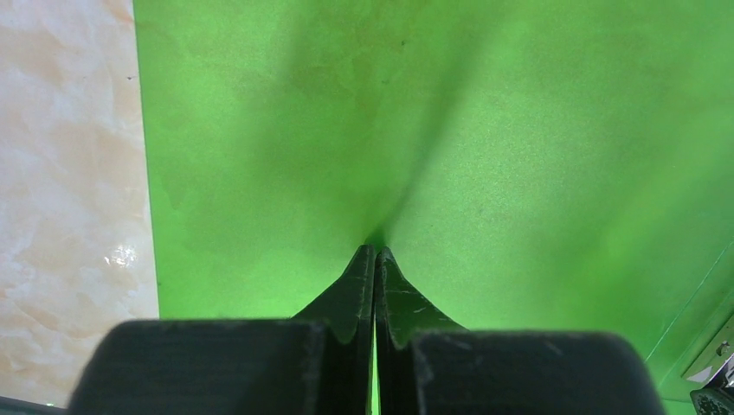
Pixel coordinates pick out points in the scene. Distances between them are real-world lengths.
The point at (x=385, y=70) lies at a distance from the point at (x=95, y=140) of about 101 mm.
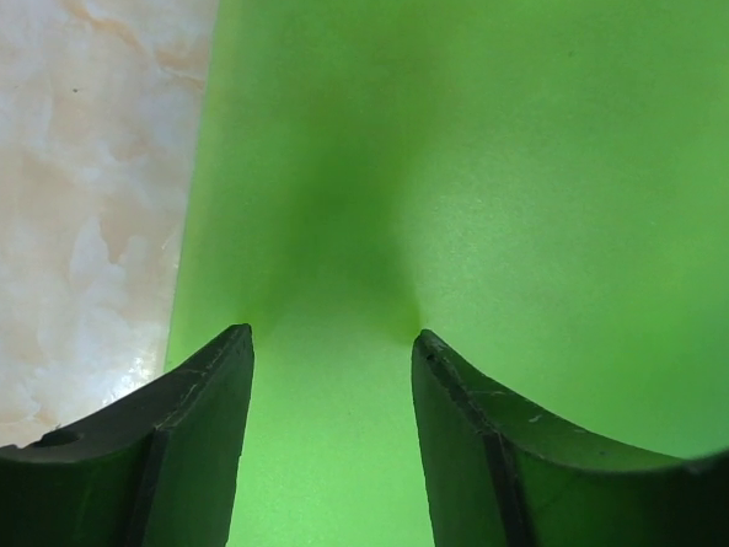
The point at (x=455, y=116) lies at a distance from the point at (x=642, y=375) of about 117 mm.
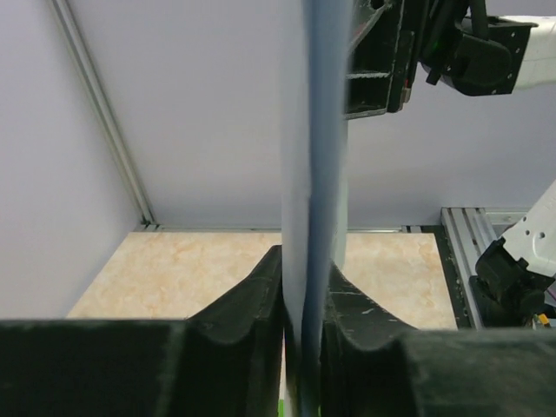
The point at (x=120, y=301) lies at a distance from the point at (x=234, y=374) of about 770 mm.
